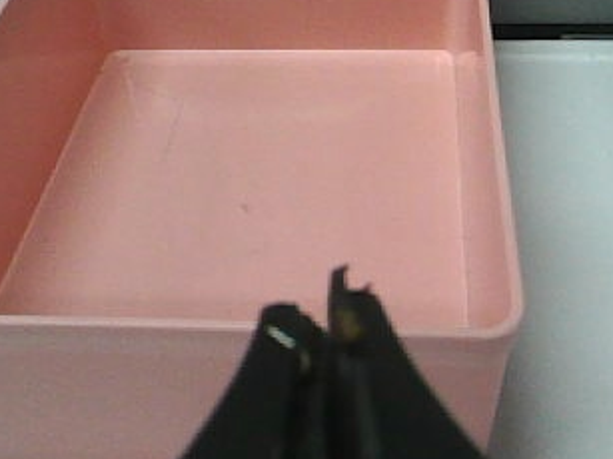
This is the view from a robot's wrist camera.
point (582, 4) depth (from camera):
0.594 metres
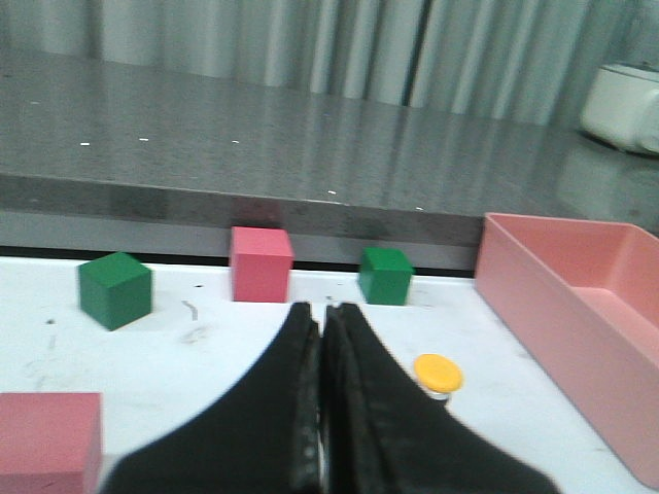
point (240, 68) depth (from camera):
1.144 metres
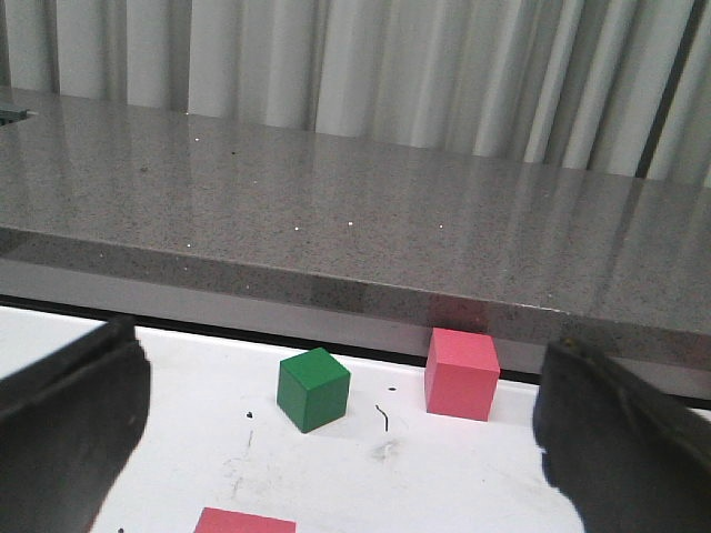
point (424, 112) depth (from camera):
1.114 metres
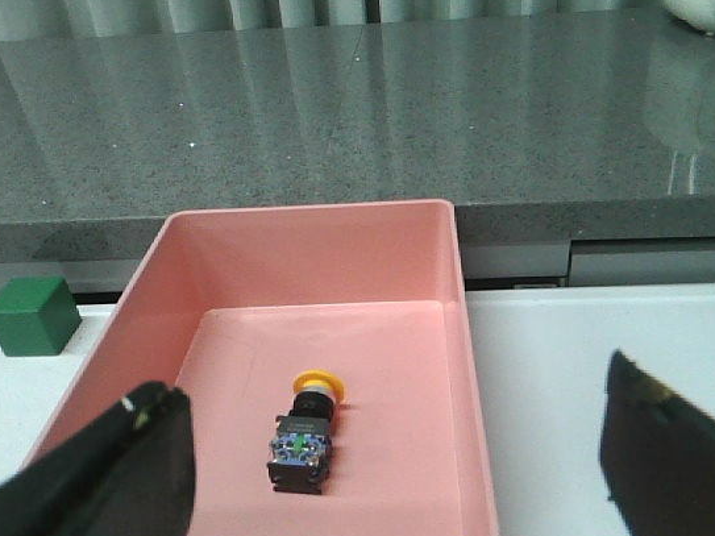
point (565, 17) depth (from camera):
0.994 metres
